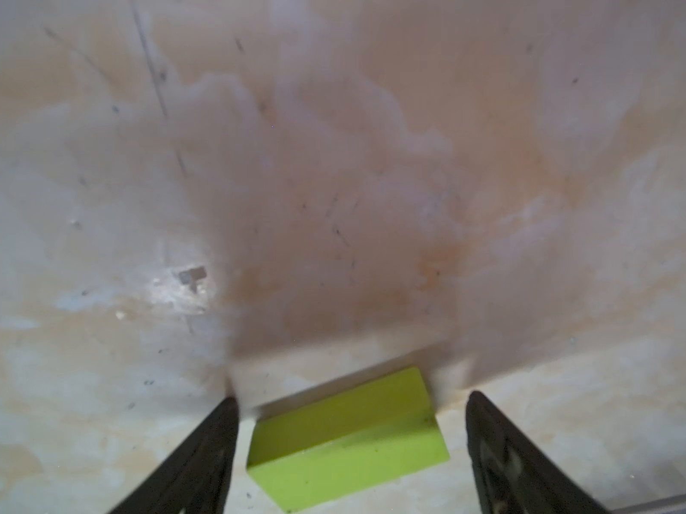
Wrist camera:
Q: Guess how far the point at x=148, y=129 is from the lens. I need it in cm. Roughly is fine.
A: About 6 centimetres.
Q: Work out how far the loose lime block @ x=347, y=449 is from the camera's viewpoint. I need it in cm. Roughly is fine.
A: About 9 centimetres.
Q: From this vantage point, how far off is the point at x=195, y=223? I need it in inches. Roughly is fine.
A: About 3 inches.
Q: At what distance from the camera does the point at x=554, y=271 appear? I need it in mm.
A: About 88 millimetres.
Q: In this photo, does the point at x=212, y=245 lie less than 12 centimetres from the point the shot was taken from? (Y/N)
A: Y.
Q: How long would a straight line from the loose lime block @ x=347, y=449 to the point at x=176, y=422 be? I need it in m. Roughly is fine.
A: About 0.06 metres.
